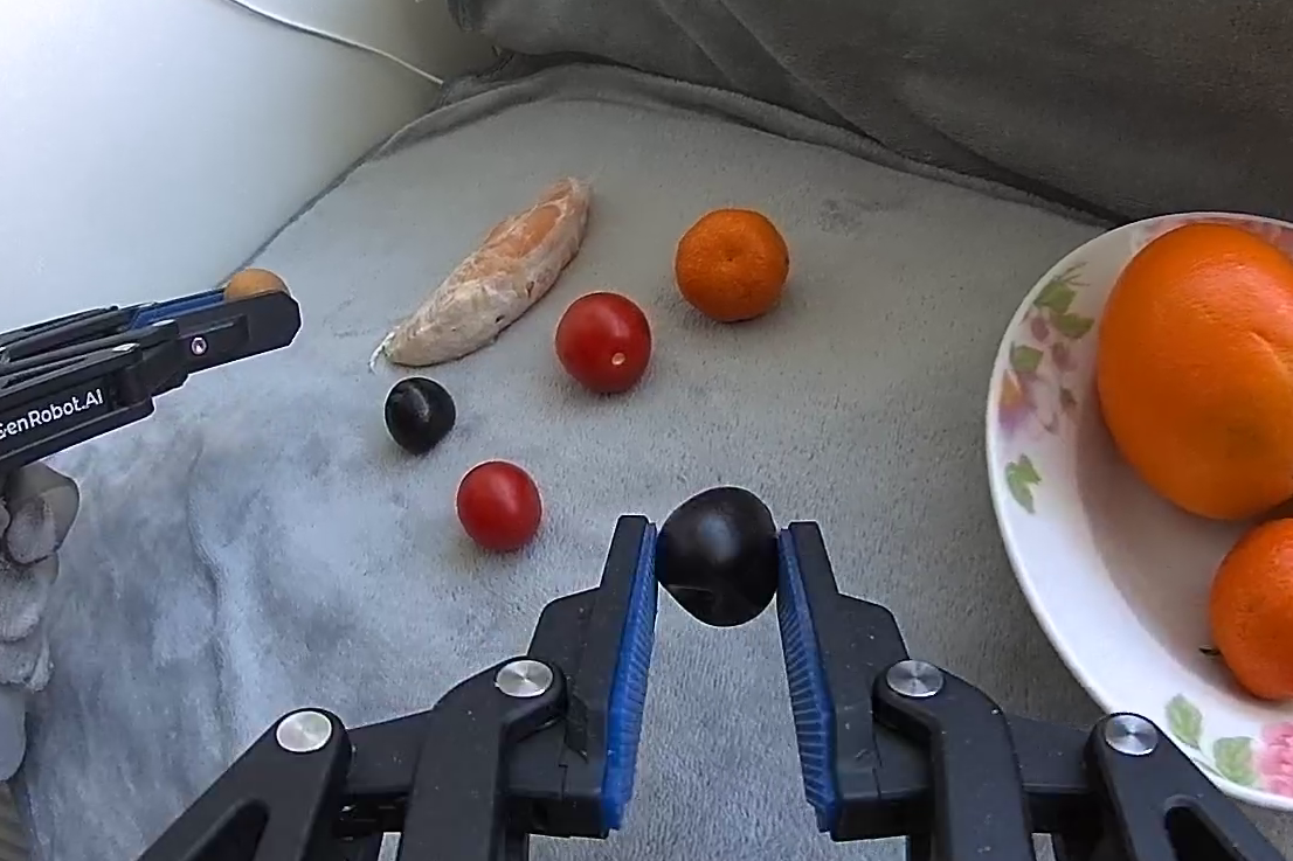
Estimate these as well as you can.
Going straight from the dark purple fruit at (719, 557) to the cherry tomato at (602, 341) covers 4.6 inches.
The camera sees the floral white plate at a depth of 5.5 inches.
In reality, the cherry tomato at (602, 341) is 1.2 inches wide.
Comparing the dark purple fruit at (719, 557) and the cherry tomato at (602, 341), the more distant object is the cherry tomato.
